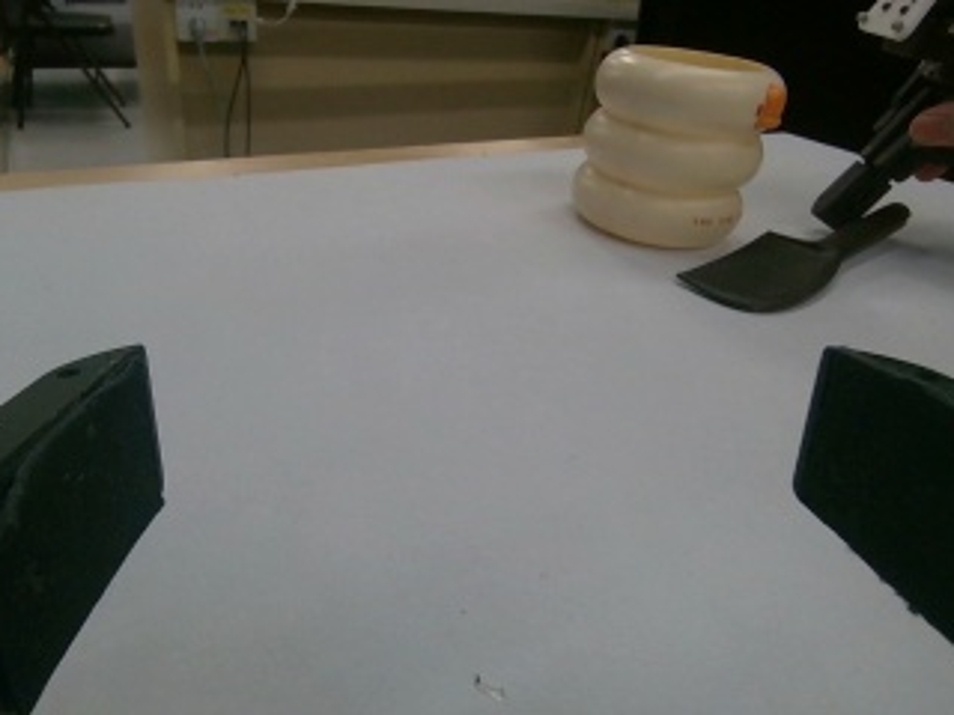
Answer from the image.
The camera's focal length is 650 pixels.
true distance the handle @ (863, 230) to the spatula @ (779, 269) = 10 centimetres
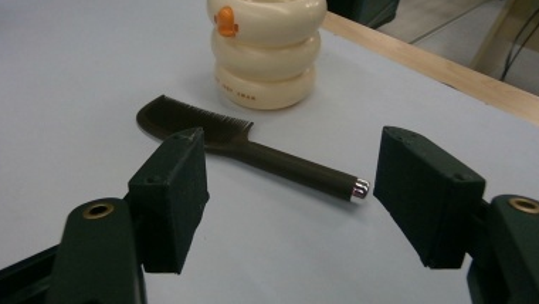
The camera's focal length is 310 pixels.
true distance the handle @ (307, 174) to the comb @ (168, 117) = 14 centimetres
